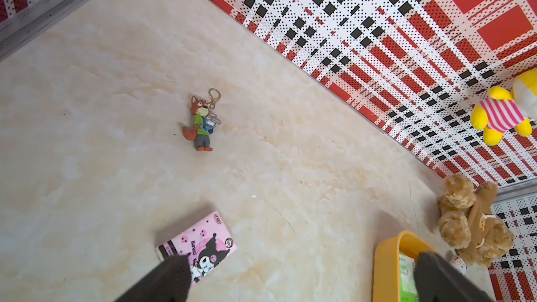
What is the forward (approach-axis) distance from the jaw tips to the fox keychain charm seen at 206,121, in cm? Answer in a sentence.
The remaining forward travel before the fingers are even with the fox keychain charm seen at 206,121 is 26.7 centimeters.

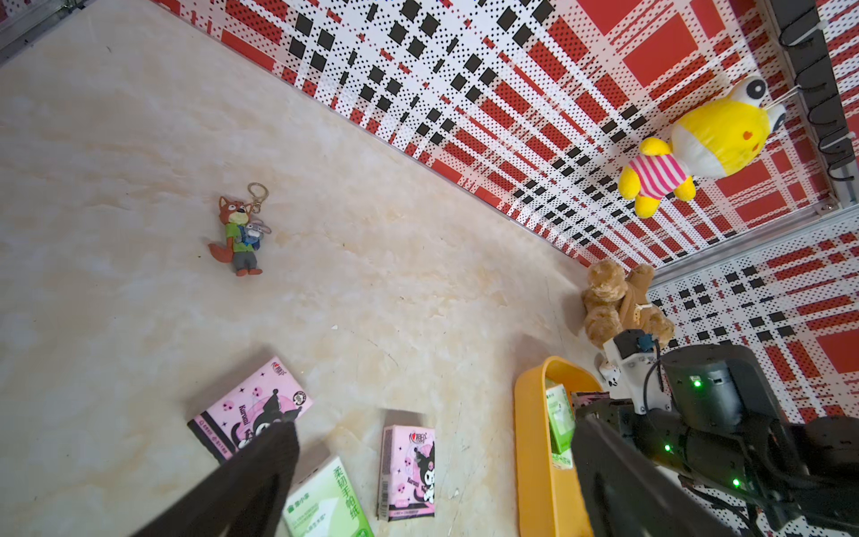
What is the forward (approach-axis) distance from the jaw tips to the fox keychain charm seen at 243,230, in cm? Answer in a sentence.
The remaining forward travel before the fingers are even with the fox keychain charm seen at 243,230 is 22.2 centimeters.

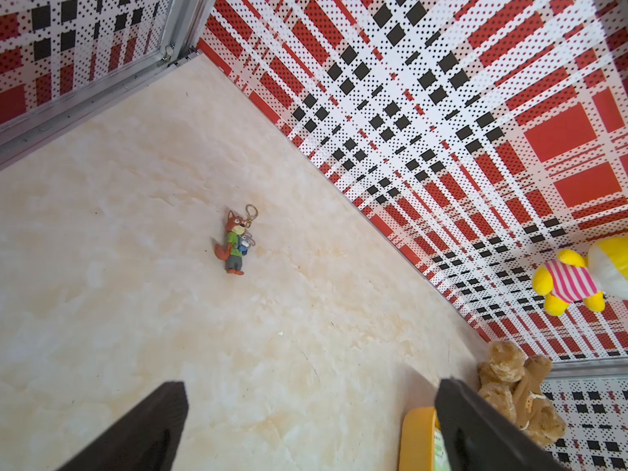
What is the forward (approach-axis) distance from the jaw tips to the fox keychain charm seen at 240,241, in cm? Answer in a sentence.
The remaining forward travel before the fingers are even with the fox keychain charm seen at 240,241 is 25.8 centimeters.

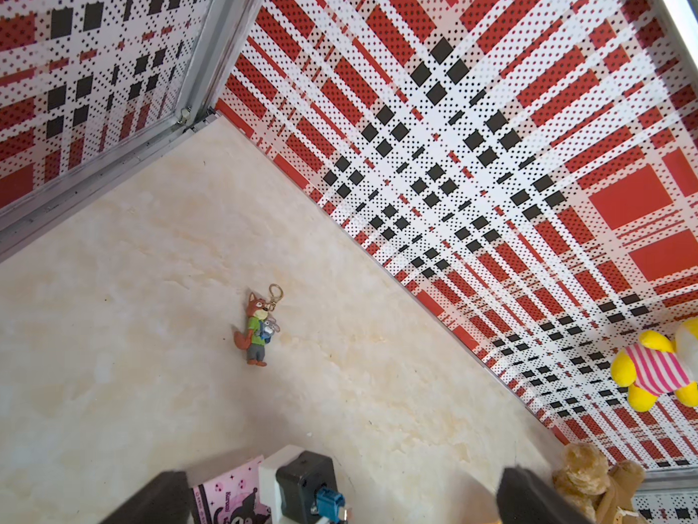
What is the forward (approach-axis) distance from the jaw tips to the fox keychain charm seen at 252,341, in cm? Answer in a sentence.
The remaining forward travel before the fingers are even with the fox keychain charm seen at 252,341 is 25.6 centimeters.

